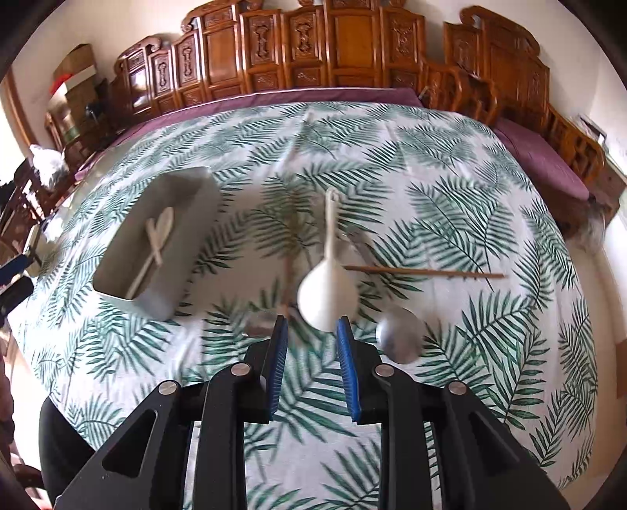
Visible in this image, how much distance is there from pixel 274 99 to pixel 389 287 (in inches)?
40.38

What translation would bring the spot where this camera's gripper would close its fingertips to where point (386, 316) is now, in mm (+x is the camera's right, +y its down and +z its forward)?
(65, 10, 76)

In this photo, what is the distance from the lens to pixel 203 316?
0.745ft

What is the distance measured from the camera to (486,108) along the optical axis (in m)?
0.526

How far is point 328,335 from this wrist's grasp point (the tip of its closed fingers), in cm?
8.4

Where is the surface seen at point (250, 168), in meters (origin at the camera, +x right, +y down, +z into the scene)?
(-0.099, -0.156, 0.364)

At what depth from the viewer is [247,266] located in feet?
0.840

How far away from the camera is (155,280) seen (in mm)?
194

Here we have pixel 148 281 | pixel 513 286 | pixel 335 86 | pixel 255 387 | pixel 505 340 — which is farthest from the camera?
pixel 335 86

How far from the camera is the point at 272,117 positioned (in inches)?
19.24

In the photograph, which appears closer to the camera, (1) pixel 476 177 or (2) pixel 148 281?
(2) pixel 148 281

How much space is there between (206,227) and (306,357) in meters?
0.201

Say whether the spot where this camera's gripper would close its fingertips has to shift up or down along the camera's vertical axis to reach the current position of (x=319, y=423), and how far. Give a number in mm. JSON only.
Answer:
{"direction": "down", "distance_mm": 91}

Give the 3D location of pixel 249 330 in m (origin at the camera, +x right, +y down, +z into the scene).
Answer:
(-0.059, 0.061, 0.216)

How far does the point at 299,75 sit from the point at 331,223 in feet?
3.683

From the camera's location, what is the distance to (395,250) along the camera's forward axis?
252mm

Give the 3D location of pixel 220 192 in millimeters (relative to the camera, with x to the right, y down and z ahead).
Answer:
(-129, -101, 313)

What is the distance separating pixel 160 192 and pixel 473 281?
1.459 feet

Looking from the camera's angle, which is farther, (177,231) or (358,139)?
(358,139)

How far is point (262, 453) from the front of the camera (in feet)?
0.497

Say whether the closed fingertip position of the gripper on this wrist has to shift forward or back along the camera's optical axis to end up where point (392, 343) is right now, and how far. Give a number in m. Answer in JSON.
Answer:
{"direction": "forward", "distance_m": 0.065}

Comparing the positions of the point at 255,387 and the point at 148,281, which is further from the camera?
the point at 148,281

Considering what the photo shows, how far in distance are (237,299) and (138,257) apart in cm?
18.4

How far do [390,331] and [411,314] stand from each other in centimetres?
2.5

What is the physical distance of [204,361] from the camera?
200mm

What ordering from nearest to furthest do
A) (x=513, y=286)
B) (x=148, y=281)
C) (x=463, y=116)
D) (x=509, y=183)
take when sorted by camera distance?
1. (x=513, y=286)
2. (x=148, y=281)
3. (x=509, y=183)
4. (x=463, y=116)

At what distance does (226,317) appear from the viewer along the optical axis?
0.738ft
